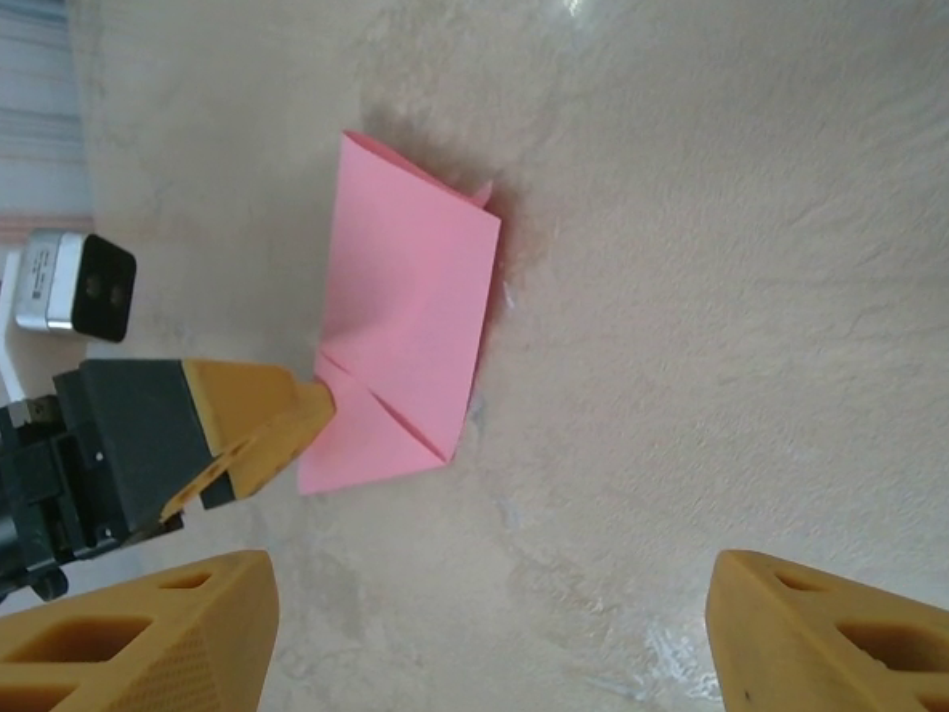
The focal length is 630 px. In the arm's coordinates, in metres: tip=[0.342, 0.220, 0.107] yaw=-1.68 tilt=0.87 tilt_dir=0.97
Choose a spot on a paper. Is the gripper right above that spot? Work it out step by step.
Paper: at (412, 255)
Where the gripper would land: (764, 460)
Offset right in the picture ≈ -0.134 m
Offset up in the picture ≈ 0.056 m
Picture right, in the arm's axes = (cos(yaw), sin(yaw)) = (cos(-1.68), sin(-1.68)) = (-0.109, -0.994)
Picture up, in the arm's axes = (-sin(yaw), cos(yaw)) = (0.994, -0.109)
Move = offset right × picture right + offset up × picture up = -0.134 × (-0.109, -0.994) + 0.056 × (0.994, -0.109) = (0.070, 0.127) m
New position = tip + move = (0.342, 0.220) + (0.070, 0.127) = (0.412, 0.347) m
Distance to move = √(0.070² + 0.127²) = 0.145 m
Lined up (within 0.02 m)? 0.145 ≥ 0.02, so no
